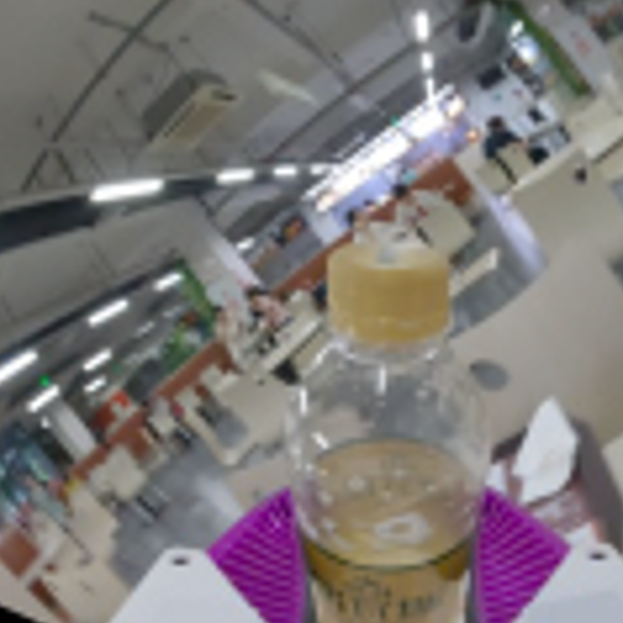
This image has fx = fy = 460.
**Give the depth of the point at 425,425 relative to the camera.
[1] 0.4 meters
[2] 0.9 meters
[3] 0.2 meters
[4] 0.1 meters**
4

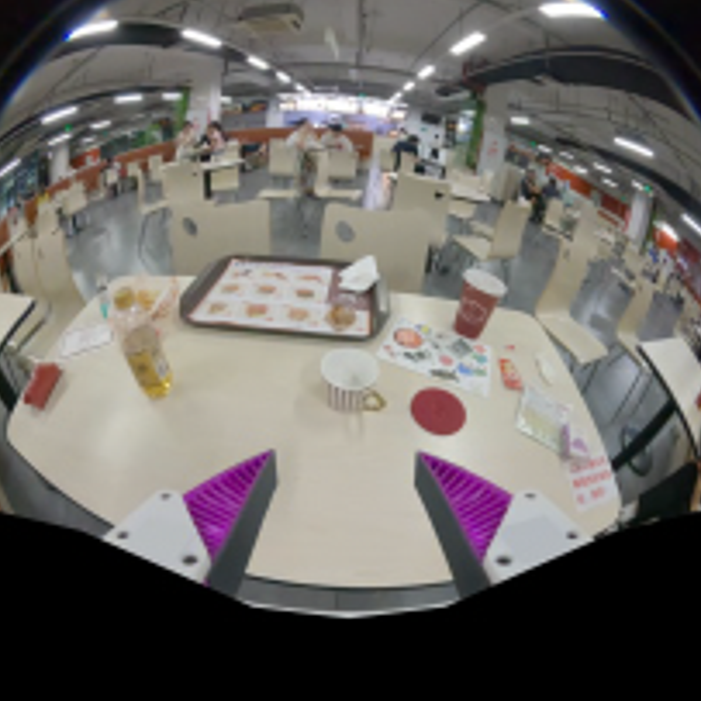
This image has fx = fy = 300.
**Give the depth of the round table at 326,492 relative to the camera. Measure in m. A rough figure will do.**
0.3 meters

